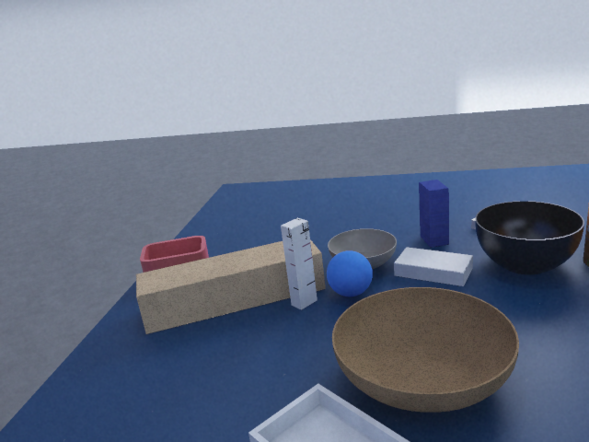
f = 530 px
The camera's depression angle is 22°.
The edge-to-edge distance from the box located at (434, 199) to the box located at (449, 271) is 45 mm.
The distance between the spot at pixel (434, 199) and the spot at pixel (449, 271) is 122 mm.
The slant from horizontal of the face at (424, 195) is 90°.
